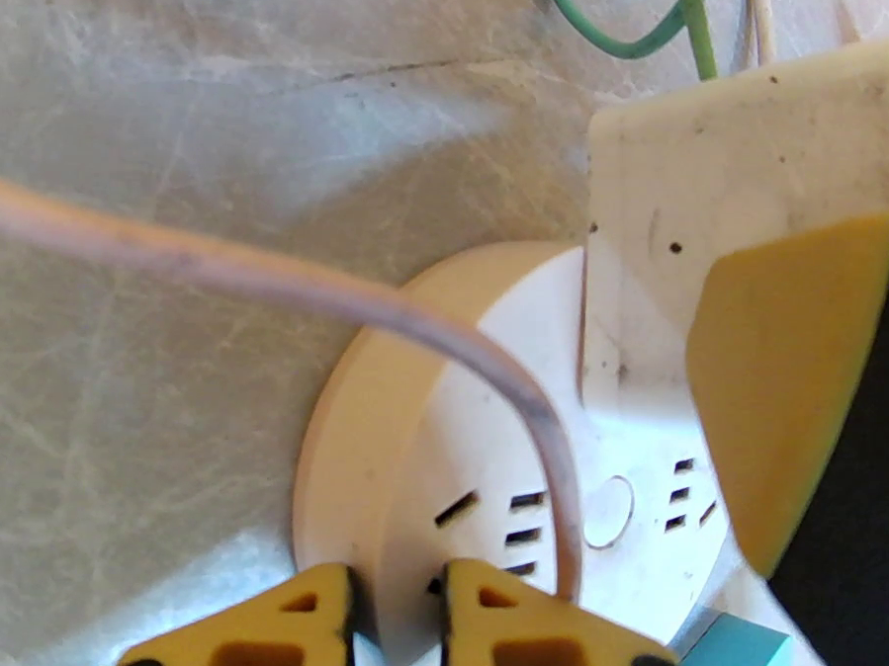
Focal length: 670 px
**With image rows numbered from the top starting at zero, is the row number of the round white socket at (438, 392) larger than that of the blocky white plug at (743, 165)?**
Yes.

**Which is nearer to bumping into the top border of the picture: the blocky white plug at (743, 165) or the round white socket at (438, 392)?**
The blocky white plug.

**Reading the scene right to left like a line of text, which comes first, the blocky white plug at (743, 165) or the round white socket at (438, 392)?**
The blocky white plug.

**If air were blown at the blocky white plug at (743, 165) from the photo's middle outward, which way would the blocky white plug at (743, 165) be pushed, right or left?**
Right.

